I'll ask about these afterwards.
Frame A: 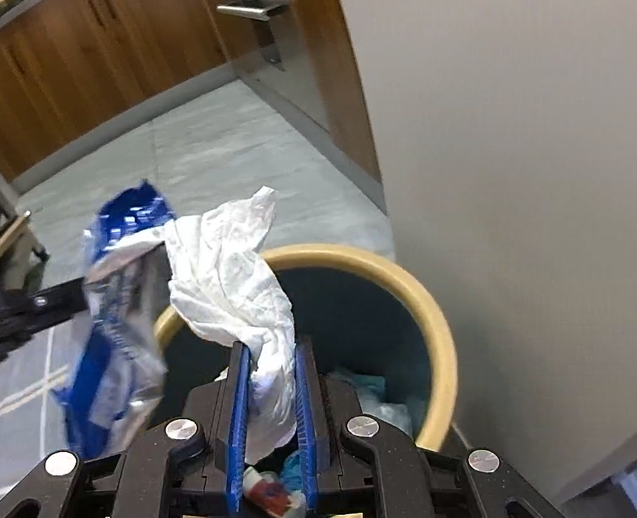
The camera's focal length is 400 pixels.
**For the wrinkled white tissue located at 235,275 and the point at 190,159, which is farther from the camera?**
point at 190,159

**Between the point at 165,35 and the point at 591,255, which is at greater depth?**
point at 165,35

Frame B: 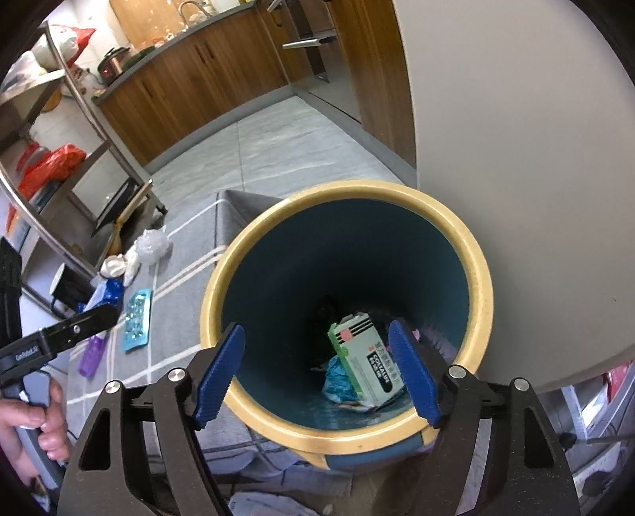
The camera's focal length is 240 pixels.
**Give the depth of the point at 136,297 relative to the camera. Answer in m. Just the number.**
0.31

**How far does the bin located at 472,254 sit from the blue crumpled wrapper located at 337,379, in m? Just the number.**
0.24

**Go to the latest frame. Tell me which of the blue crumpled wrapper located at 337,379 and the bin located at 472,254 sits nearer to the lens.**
bin

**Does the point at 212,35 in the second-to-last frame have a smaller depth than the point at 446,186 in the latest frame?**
No

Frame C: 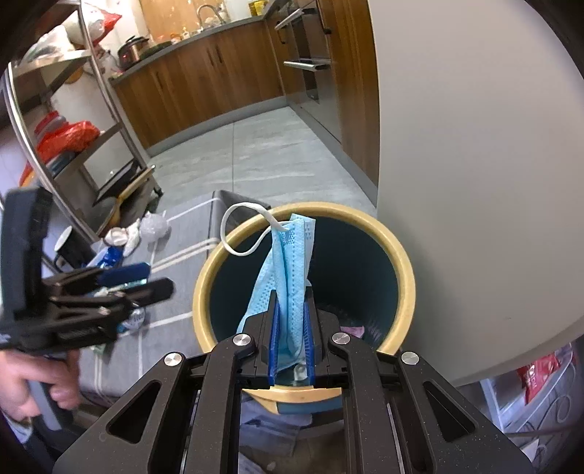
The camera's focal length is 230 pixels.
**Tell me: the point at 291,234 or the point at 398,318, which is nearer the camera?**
point at 291,234

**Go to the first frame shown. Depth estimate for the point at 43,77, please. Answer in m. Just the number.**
1.26

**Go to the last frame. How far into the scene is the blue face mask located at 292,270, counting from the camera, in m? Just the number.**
0.11

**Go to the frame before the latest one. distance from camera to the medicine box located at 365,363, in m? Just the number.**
0.31

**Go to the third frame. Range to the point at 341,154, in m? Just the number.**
0.79

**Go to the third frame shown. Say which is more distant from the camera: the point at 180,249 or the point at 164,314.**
point at 180,249

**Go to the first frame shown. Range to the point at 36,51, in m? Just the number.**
1.17

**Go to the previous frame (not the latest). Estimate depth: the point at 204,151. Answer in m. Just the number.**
1.26

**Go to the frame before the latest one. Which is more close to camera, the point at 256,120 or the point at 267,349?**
point at 267,349

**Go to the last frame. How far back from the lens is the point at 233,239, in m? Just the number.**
0.31

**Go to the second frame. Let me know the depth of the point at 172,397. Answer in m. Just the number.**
0.06

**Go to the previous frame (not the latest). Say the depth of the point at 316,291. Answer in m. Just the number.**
0.37

